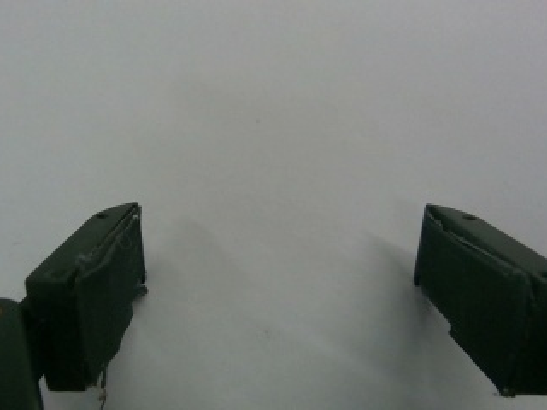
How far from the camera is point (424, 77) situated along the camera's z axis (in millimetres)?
151

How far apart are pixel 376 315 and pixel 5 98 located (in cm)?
14.6

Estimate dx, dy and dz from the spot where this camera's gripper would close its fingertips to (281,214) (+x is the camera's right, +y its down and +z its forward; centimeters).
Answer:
(0.1, -0.4, 0.2)

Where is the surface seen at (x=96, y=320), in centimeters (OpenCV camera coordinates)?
(-3.1, 2.0, 6.3)

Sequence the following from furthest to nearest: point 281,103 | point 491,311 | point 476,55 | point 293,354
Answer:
1. point 476,55
2. point 281,103
3. point 293,354
4. point 491,311

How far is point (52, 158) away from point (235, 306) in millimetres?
79

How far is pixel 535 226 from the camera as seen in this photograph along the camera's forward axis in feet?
0.40

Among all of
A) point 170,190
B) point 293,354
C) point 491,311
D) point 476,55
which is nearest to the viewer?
point 491,311

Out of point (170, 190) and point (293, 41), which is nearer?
point (170, 190)

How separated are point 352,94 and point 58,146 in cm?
10.7

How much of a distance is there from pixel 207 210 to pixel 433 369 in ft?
0.25

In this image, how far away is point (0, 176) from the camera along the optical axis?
11.4 centimetres

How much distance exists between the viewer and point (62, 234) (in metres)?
0.11

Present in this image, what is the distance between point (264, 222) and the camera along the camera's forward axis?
0.371ft

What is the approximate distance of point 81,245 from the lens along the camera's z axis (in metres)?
0.07

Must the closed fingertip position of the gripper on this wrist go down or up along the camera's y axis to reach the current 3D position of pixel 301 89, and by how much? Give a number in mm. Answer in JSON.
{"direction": "up", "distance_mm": 50}

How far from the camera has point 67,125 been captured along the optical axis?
0.12 metres

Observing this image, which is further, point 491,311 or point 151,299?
point 151,299

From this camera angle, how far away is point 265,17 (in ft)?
0.54

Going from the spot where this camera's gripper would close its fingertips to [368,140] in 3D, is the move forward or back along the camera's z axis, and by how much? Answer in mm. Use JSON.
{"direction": "forward", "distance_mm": 20}

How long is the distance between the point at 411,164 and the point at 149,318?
0.316 ft

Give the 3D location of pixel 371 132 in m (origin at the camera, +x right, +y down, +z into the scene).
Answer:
(0.035, -0.026, 0.134)

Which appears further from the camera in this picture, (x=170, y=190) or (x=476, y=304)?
(x=170, y=190)

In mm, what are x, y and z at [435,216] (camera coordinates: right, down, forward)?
(36, 3, 86)

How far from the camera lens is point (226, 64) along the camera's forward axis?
0.479ft

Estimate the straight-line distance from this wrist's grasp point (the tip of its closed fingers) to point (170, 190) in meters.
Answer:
0.04

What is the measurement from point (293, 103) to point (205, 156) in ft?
0.13
